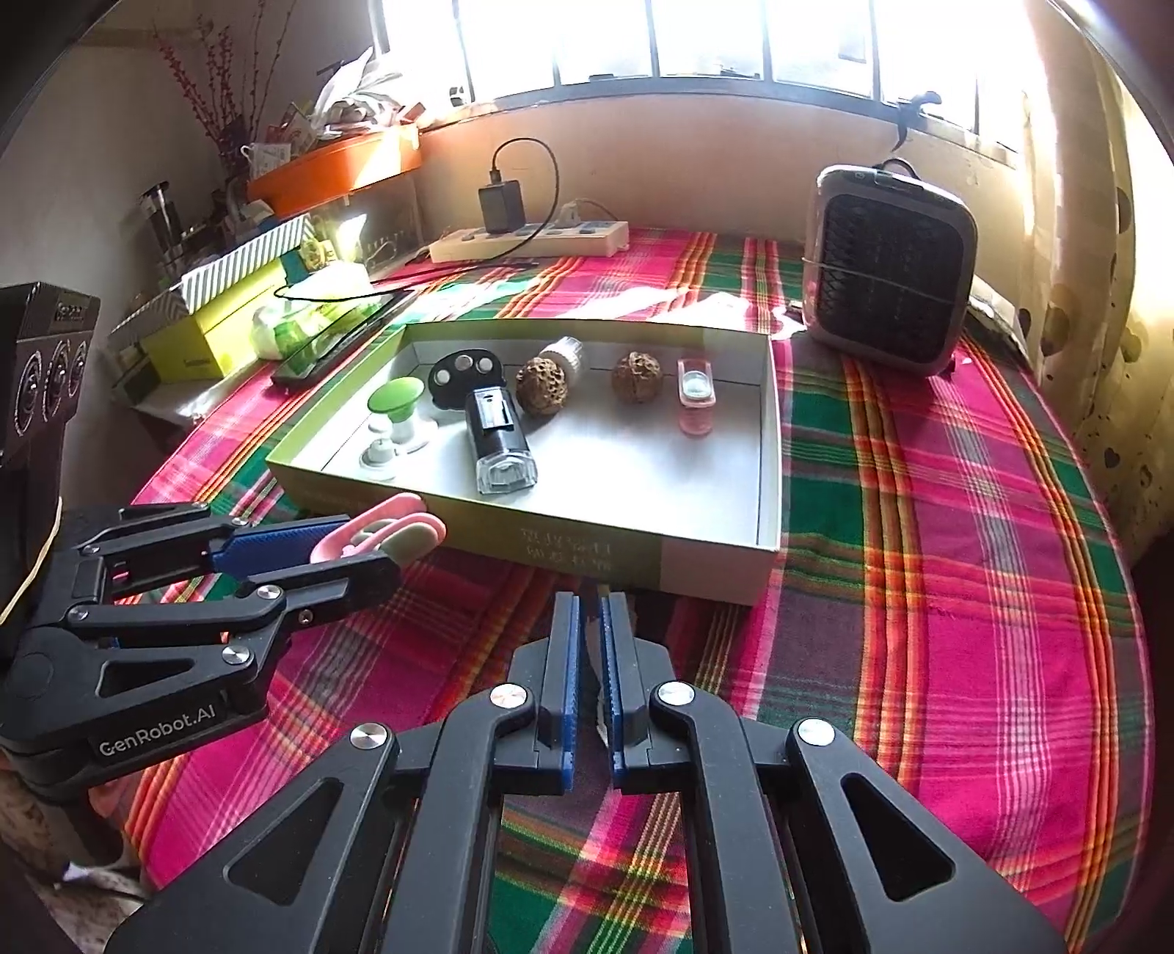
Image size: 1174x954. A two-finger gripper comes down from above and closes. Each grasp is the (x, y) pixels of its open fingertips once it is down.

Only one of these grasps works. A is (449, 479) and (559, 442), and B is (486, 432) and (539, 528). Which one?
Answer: A

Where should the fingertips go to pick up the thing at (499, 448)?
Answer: [[457, 458], [543, 432]]

